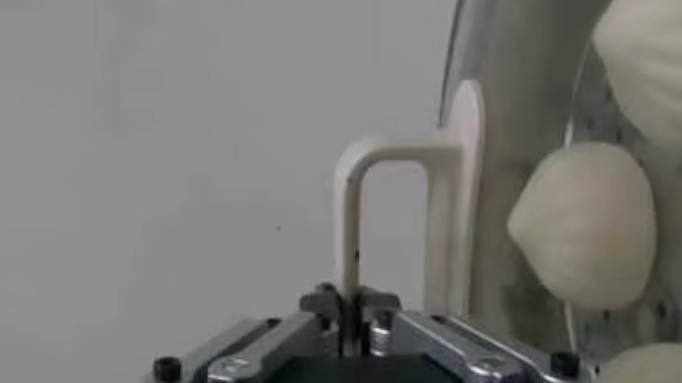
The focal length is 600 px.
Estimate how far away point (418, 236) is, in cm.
55.3
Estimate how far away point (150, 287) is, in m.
0.56
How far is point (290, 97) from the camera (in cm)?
52.8
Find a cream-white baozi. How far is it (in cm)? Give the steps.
Pixel: (584, 230)
Opposite edges: (545, 157), (637, 295)
Span in pixels = √((637 − 545)² + (295 − 157)²) = 166 px
True span ≈ 7.5 cm
Distance from the camera = focal length × true span ÷ span in pixels = 600 × 7.5 ÷ 166 = 27.1 cm
